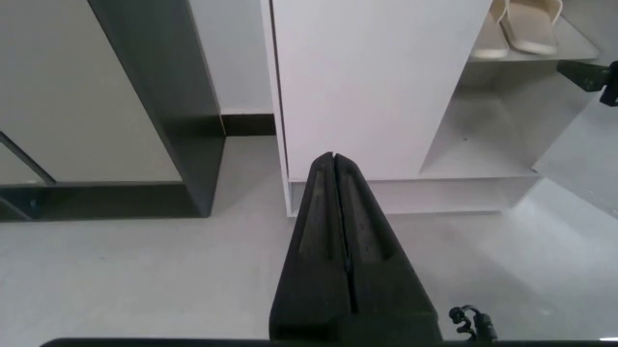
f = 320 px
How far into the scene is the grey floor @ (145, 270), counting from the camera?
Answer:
About 56 centimeters
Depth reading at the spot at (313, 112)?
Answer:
About 41 centimeters
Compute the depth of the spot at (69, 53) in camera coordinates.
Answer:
About 34 centimeters
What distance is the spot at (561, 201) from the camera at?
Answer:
About 65 centimeters
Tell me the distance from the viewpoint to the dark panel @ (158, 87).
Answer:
About 42 centimeters
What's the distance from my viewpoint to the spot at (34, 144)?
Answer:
About 44 centimeters
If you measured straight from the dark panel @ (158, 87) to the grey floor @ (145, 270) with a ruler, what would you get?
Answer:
About 33 centimeters
